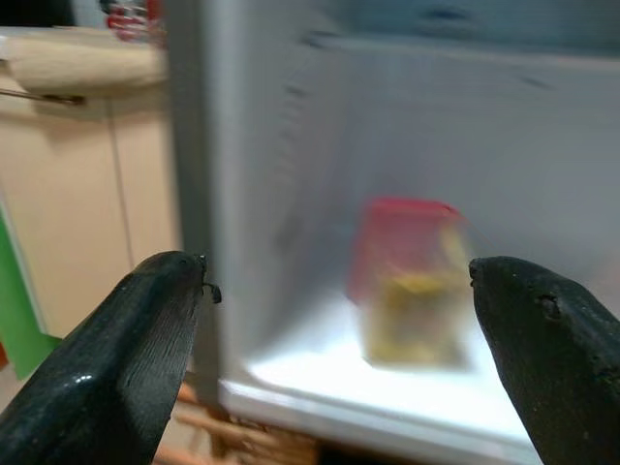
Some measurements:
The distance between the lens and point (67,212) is 83 centimetres.
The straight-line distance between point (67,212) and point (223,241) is 80 centimetres.
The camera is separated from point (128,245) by 83 centimetres.
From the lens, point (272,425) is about 24 centimetres away.
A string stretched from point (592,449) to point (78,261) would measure 100 centimetres.
